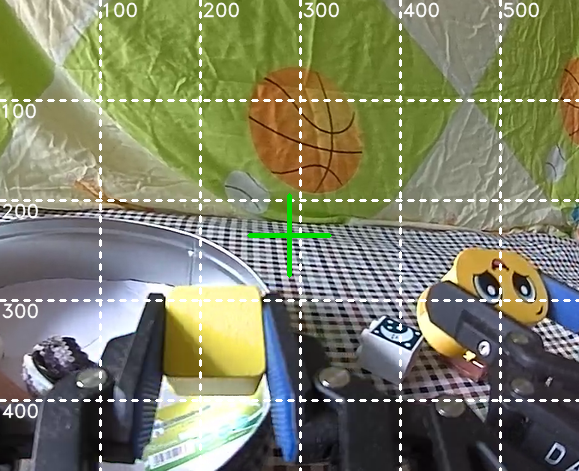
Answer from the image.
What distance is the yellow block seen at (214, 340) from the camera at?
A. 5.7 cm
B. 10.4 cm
B
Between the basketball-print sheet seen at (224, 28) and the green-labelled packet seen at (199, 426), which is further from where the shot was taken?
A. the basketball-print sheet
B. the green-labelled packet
A
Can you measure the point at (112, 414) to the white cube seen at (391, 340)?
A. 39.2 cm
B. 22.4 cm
B
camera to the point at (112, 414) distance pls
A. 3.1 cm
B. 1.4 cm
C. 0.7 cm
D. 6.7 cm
D
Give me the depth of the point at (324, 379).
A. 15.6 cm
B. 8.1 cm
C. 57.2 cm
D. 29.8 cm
B
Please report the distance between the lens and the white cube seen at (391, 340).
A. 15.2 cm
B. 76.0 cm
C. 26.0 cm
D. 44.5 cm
C
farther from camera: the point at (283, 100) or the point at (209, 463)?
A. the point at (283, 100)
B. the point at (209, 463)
A
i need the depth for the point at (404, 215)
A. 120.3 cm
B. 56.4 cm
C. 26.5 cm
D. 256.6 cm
B
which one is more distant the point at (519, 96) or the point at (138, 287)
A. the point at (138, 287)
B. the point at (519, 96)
B
